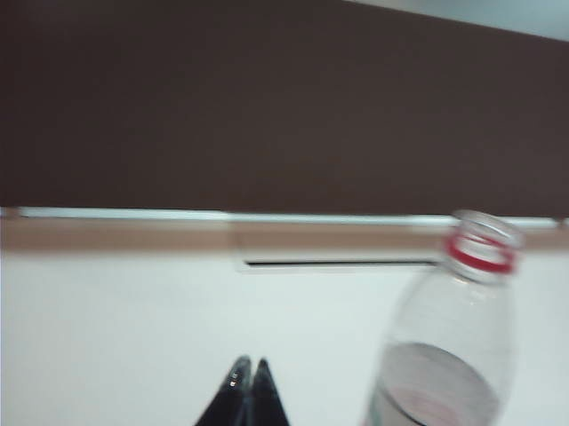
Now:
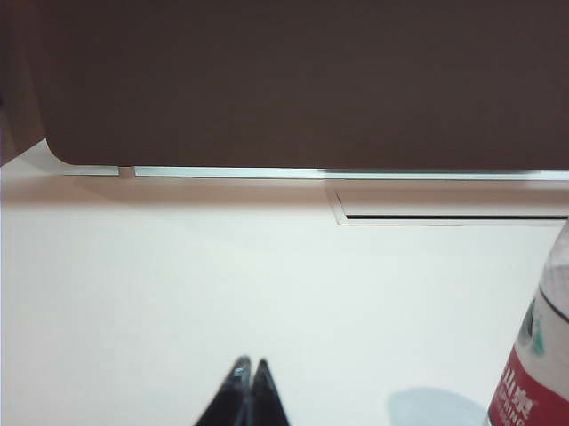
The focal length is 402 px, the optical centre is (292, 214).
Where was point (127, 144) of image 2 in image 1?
[14, 185]
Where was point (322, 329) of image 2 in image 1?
[208, 390]
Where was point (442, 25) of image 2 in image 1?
[333, 90]
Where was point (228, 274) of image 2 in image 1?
[116, 333]
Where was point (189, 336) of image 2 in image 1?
[68, 408]
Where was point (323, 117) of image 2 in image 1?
[226, 165]
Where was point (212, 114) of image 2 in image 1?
[110, 158]
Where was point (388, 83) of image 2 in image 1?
[287, 138]
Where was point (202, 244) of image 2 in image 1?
[91, 298]
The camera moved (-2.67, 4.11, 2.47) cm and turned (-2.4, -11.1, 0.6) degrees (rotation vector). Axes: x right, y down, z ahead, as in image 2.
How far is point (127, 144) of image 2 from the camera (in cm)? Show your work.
In image 1: (14, 185)
Lens distortion: small
Without the rotation = (14, 185) rotated by (2.4, 11.1, -0.6) degrees = (116, 174)
Disparity in y = 174 - 144 = 30 px
Pixels from centre = 174 - 214 = -40 px
Depth = (focal length * move down - pixels from centre * move ahead) / disparity = (402 * 4.11 - (-40) * 2.47) / 30 = (1652.22 - (-98.8)) / 30 = 1751.02 / 30 = 58.4 cm
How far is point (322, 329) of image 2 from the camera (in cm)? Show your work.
In image 1: (208, 390)
Lens distortion: small
Without the rotation = (208, 390) rotated by (2.4, 11.1, -0.6) degrees = (289, 367)
Disparity in y = 367 - 329 = 38 px
Pixels from centre = 367 - 214 = 153 px
Depth = (focal length * move down - pixels from centre * move ahead) / disparity = (402 * 4.11 - 153 * 2.47) / 38 = (1652.22 - 377.91) / 38 = 1274.31 / 38 = 33.5 cm
